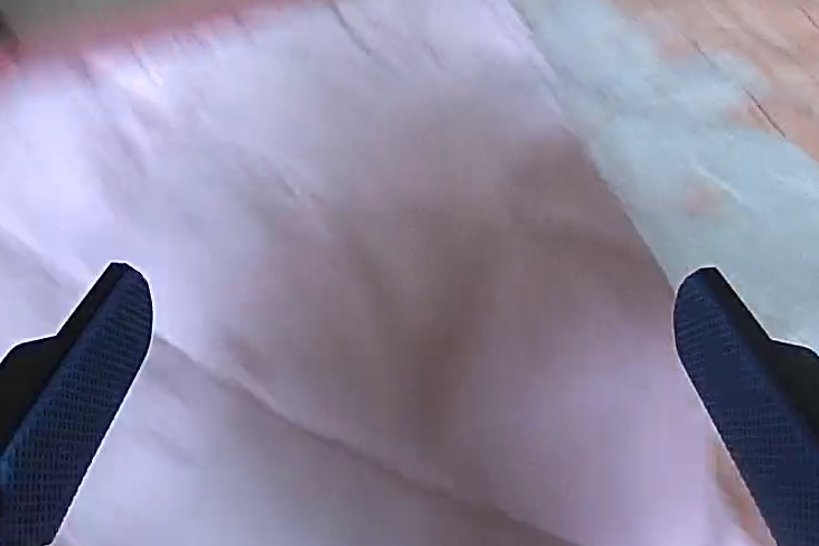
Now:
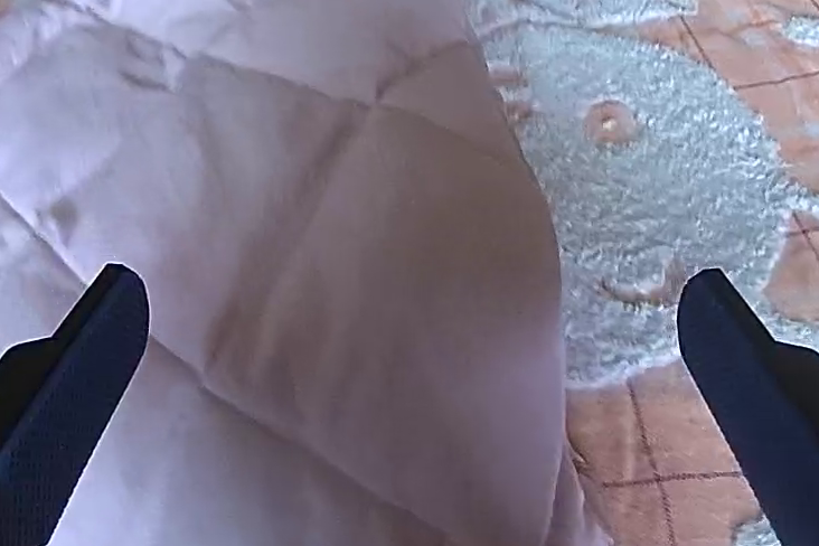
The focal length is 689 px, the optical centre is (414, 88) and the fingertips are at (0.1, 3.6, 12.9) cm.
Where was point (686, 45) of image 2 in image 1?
[758, 119]
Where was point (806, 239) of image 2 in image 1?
out of view
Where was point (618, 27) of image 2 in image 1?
[697, 113]
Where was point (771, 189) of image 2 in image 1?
out of view
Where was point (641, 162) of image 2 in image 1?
[733, 227]
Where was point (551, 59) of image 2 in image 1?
[640, 149]
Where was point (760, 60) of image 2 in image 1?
out of view
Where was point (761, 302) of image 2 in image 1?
out of view
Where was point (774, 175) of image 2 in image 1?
out of view
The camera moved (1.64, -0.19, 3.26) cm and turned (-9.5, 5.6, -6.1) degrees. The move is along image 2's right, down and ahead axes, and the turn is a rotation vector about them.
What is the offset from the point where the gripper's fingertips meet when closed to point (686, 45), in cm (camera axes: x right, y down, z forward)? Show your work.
Same point in image 1: (758, 119)
Lens distortion: too large to triangulate
Estimated depth ~ 29.6 cm
Right of the camera ~ 12.4 cm
Down from the camera ~ -2.0 cm
Offset = (right, down, depth) - fingertips = (12.4, -2.0, 29.6) - (0.1, 3.6, 12.9) = (12.3, -5.6, 16.7) cm
Would closing now pinch that exact spot? no
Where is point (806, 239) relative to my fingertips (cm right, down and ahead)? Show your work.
Same point in image 1: out of view, so can't triangulate
Estimated depth ~ 20.3 cm
Right of the camera ~ 13.3 cm
Down from the camera ~ 5.1 cm
Offset = (right, down, depth) - fingertips = (13.3, 5.1, 20.3) - (0.1, 3.6, 12.9) = (13.2, 1.5, 7.4) cm
Would closing now pinch that exact spot? no
